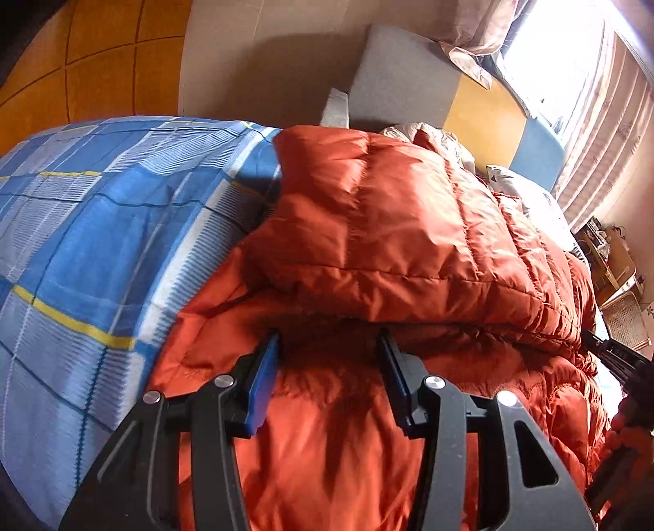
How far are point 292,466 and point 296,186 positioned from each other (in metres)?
0.143

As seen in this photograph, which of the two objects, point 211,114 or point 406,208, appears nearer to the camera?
point 406,208

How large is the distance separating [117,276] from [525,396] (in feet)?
0.954

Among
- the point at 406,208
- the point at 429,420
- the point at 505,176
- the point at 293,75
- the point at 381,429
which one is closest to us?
the point at 429,420

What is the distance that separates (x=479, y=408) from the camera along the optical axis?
0.065 meters

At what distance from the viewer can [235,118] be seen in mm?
1071

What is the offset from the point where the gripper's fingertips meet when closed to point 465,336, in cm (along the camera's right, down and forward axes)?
(8.4, 0.3, 0.2)

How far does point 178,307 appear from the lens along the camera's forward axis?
0.116 m

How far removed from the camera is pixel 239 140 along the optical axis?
0.806 feet

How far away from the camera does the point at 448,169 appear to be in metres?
0.172

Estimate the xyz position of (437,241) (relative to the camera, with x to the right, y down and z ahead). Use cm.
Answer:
(5.3, -1.5, 11.0)

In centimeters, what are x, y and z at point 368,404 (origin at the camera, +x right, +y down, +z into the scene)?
(1.9, 5.8, 9.9)

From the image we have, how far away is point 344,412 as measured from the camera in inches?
3.80

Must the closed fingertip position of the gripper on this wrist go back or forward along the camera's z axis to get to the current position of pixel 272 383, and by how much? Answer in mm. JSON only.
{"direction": "back", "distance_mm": 36}

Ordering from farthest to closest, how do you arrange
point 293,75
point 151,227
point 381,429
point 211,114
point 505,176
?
1. point 211,114
2. point 293,75
3. point 505,176
4. point 151,227
5. point 381,429

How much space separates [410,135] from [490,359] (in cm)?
68.8

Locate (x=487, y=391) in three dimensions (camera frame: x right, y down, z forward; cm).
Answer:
(9.8, 7.2, 11.8)

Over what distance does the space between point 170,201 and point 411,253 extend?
17.6 centimetres

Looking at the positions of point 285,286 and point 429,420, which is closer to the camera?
point 429,420

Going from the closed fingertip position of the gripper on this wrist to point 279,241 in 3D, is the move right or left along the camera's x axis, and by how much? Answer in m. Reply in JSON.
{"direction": "left", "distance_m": 0.022}

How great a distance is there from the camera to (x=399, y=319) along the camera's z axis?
111 mm

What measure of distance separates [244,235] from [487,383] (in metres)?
0.190

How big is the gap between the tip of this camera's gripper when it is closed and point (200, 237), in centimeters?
10.2

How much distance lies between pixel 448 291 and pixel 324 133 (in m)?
0.141

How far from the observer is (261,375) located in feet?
0.268

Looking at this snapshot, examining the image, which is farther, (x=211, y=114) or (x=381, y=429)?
(x=211, y=114)

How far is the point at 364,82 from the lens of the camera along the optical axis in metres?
0.675
